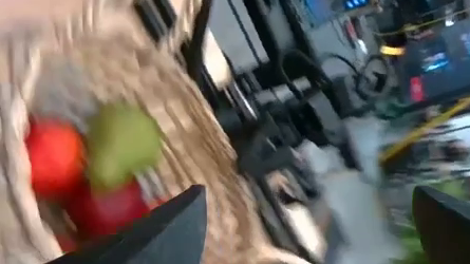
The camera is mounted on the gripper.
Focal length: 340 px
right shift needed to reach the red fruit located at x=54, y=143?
no
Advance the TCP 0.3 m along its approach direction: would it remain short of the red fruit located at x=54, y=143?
no
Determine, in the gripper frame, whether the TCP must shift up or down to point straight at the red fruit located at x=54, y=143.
down
